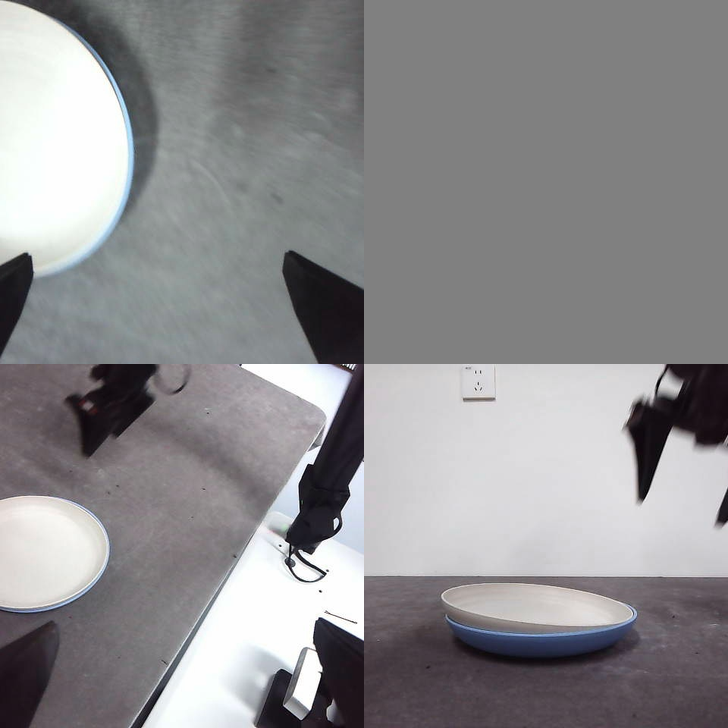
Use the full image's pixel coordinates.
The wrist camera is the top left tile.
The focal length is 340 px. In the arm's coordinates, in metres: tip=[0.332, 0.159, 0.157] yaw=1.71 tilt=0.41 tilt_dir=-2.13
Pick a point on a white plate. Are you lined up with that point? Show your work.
White plate: pixel (16, 136)
Where the gripper would land: (215, 203)
Error right in the picture ≈ -0.152 m
Error up in the picture ≈ 0.048 m
Picture right, in the arm's axes = (cos(yaw), sin(yaw)) = (cos(1.71), sin(1.71)) = (-0.139, 0.990)
Picture up, in the arm's axes = (-sin(yaw), cos(yaw)) = (-0.990, -0.139)
Move = error right × picture right + error up × picture up = -0.152 × (-0.139, 0.990) + 0.048 × (-0.990, -0.139) = (-0.026, -0.157) m
Target = tip + move = (0.332, 0.159) + (-0.026, -0.157) = (0.306, 0.002) m
Length of the move = √((-0.026)² + (-0.157)²) = 0.159 m
Lined up (within 0.02 m)? 0.159 ≥ 0.02, so no
